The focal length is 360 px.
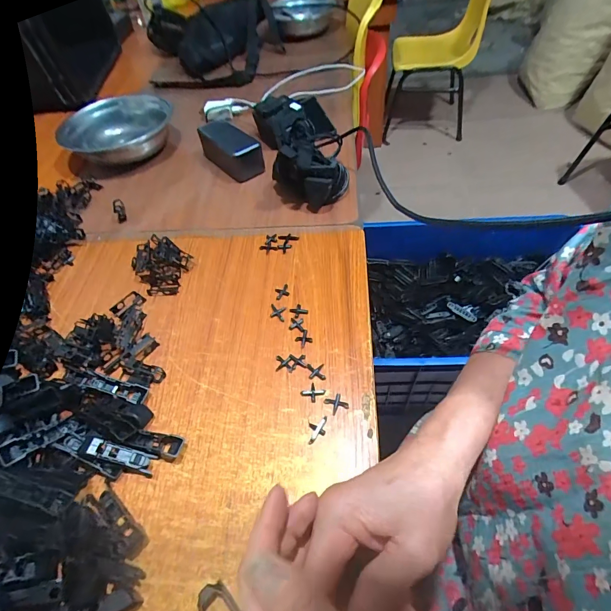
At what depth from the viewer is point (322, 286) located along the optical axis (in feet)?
1.491

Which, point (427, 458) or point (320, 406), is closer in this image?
point (427, 458)

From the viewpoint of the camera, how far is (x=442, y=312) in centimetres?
91.2

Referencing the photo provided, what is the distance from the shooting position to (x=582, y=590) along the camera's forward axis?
0.175 meters

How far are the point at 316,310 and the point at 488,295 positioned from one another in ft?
2.209

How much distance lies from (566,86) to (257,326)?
2.325 m

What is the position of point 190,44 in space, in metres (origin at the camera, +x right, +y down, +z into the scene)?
(-0.279, -0.636, 0.890)

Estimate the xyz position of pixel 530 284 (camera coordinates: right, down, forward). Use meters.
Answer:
(0.212, -0.020, 0.345)

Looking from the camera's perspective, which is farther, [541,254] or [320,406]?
[541,254]

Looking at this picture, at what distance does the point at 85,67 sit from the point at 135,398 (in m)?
0.883

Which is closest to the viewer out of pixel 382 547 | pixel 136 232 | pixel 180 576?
pixel 382 547

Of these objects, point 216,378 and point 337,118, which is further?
point 337,118

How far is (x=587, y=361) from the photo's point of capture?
0.216 m

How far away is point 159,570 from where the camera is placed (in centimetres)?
29.3

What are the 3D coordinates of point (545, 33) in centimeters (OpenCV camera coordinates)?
(127.9, -144.9, 194.8)

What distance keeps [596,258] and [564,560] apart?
162mm

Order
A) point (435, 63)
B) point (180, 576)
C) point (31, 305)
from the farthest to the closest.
point (435, 63) → point (31, 305) → point (180, 576)

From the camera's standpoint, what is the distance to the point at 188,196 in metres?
0.596

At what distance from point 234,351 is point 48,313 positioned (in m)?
0.263

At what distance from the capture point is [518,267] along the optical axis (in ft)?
3.189

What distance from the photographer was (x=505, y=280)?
0.942 meters

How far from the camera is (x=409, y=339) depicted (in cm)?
85.9

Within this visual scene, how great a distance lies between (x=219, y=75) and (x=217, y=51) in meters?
0.054
